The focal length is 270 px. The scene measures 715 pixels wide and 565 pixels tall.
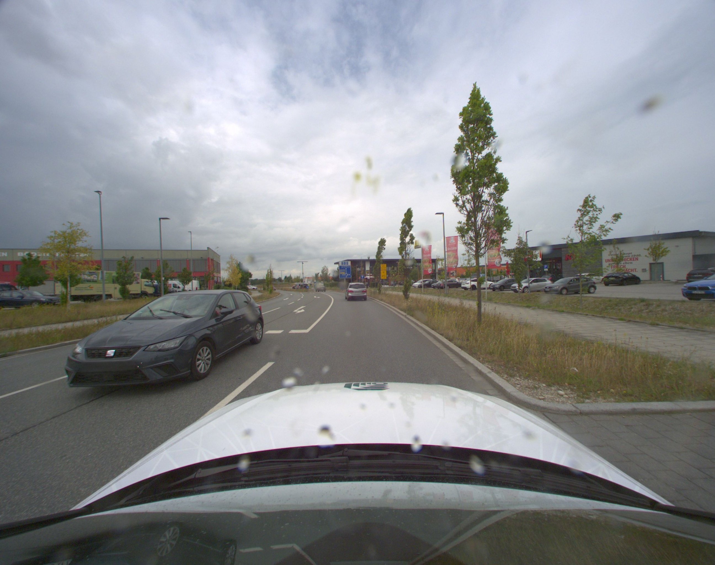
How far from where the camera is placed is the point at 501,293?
92.0 ft

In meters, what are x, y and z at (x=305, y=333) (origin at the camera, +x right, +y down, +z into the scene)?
(-1.76, 1.59, 8.18)

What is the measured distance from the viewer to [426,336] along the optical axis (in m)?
7.37

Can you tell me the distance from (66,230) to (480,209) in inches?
878

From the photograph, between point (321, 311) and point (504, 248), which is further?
point (504, 248)

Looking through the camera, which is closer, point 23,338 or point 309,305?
point 23,338

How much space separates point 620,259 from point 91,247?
51639 millimetres

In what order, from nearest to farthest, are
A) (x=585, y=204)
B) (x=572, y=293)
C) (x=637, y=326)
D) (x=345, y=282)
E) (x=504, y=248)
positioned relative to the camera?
(x=637, y=326), (x=585, y=204), (x=504, y=248), (x=572, y=293), (x=345, y=282)

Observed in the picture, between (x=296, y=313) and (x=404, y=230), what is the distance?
968 cm

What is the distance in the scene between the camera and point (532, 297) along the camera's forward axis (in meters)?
22.8

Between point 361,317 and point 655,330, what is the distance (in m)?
8.90

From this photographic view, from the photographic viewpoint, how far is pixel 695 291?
1328 cm

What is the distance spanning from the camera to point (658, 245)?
30.3m

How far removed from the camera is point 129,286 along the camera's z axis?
1236 inches

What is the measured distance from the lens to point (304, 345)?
6.59 meters

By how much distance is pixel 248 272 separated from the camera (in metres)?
73.2

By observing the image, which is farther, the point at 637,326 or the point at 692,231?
the point at 692,231

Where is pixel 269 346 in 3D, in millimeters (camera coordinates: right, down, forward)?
(-2286, 1571, 6546)

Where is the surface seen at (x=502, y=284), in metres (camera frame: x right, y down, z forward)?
(16.58, 0.41, 31.75)

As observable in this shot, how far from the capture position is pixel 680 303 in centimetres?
1318

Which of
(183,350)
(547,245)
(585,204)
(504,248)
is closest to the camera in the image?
(183,350)

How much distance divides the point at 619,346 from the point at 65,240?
24.4m

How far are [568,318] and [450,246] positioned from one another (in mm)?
22282
